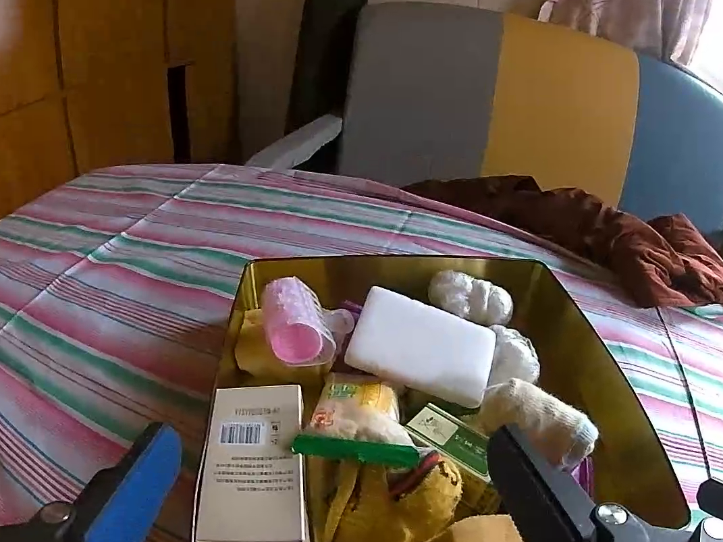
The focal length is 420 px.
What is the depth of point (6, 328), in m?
0.33
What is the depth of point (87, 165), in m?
0.81
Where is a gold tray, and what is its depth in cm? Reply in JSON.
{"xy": [617, 376], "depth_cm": 24.9}
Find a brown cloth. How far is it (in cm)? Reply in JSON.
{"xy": [593, 228], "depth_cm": 45.2}
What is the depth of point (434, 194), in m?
0.76
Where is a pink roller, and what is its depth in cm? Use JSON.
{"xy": [296, 326], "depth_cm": 25.1}
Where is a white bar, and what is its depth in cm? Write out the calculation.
Position in the image: (421, 346)
Opposite edges: (356, 323), (488, 374)
Apparent size = sqrt((488 - 356)**2 + (374 - 323)**2) = 142 px
Real size ~ 9.6 cm
Distance from the camera = focal length * real size / apparent size = 420 * 9.6 / 142 = 28.4 cm
